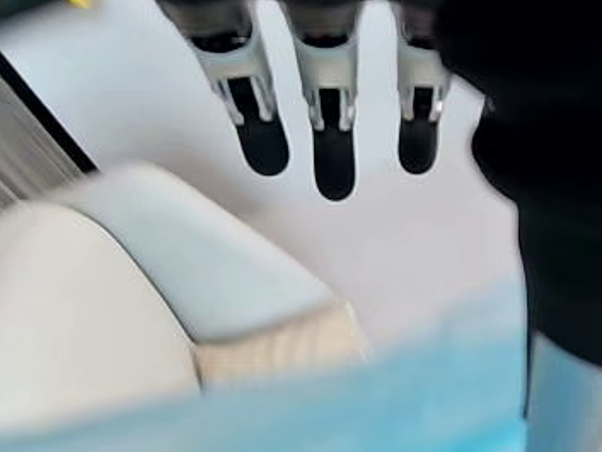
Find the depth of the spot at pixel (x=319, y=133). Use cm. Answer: Estimated at 16.8 centimetres.
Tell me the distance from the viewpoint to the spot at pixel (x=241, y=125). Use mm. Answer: The depth is 188 millimetres.
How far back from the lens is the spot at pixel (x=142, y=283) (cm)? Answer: About 97.7 centimetres.
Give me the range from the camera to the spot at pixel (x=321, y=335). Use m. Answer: Estimated at 1.010 metres.
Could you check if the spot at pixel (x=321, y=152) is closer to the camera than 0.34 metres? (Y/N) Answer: Y
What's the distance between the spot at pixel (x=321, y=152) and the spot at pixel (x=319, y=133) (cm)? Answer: approx 0.9 centimetres
